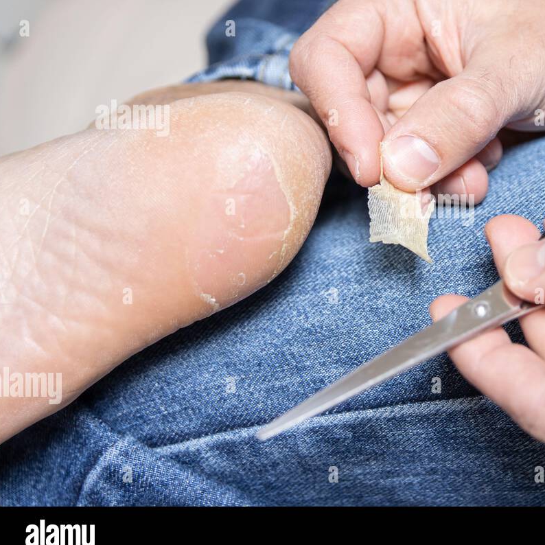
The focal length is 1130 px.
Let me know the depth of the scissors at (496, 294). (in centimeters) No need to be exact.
35 centimeters
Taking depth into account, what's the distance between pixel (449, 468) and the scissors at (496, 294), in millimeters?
87 millimeters
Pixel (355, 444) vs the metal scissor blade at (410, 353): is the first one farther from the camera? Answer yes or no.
Yes
